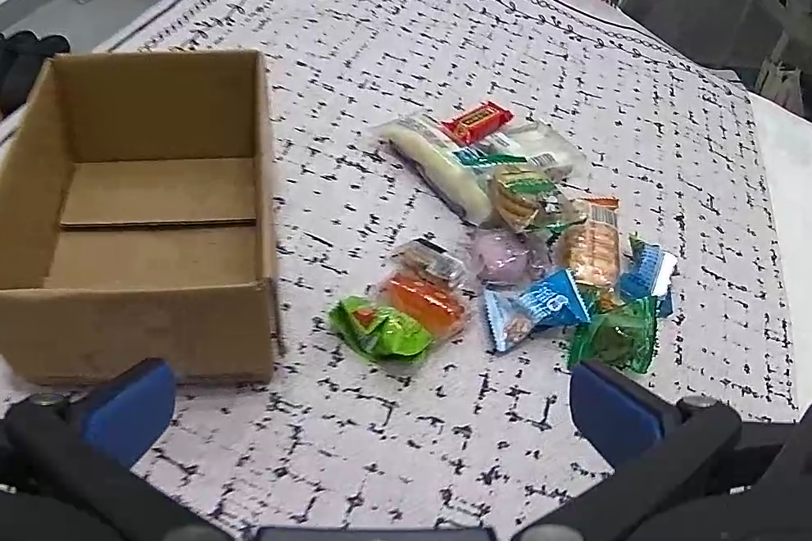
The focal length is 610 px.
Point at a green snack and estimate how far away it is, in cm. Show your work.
Position in the image: (378, 331)
Endpoints: (329, 314), (425, 350)
Apparent size = √((425 - 329)² + (350 - 314)²) = 103 px
Real size ≈ 6.0 cm
Depth = focal length · real size / apparent size = 610 · 6.0 / 103 = 35.5 cm
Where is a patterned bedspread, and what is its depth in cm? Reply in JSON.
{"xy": [364, 35], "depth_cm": 59.6}
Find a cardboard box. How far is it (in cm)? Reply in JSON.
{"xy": [123, 243], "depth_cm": 38.4}
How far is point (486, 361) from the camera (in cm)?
35.7
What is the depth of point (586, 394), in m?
0.125
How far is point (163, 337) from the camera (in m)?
0.278
